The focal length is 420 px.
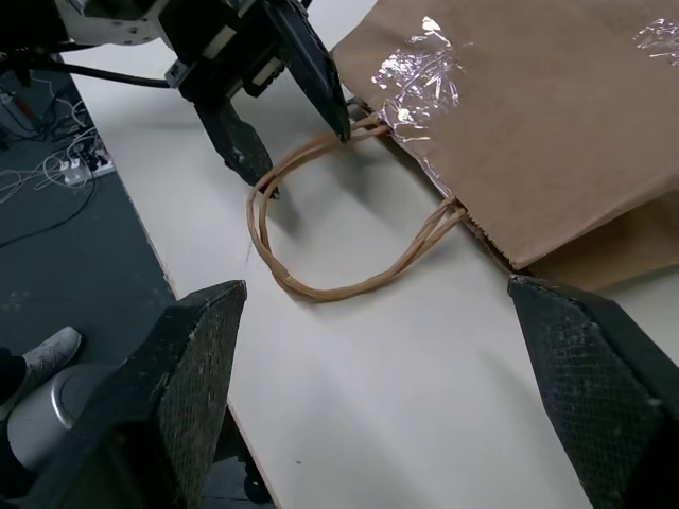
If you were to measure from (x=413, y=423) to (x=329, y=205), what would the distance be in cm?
11.7

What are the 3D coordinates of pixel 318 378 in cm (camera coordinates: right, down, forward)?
(-0.6, 5.1, 17.3)

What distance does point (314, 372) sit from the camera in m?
0.175

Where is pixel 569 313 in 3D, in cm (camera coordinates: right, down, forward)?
(4.3, 1.1, 7.7)

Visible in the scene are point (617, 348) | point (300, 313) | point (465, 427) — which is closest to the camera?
point (617, 348)

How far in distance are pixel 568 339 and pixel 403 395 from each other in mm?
96

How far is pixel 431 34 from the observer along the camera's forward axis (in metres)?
0.222

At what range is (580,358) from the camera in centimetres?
7.3

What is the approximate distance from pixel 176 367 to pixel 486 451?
124 mm

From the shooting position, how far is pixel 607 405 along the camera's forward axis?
6.6 cm

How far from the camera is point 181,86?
211mm

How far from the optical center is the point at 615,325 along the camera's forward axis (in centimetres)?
7.0

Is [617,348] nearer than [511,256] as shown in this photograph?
Yes

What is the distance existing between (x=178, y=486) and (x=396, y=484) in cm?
10.4

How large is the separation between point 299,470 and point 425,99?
7.14 inches

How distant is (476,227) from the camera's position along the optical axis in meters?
0.185

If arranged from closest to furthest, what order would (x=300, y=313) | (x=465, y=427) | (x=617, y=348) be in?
(x=617, y=348)
(x=465, y=427)
(x=300, y=313)

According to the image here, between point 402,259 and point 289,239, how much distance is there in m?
0.061

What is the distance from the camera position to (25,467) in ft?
0.942

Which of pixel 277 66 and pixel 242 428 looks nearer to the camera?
pixel 242 428

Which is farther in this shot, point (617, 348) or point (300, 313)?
point (300, 313)

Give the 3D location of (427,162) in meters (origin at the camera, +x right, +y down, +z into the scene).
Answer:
(0.045, -0.045, 0.205)

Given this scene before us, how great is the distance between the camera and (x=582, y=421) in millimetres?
72
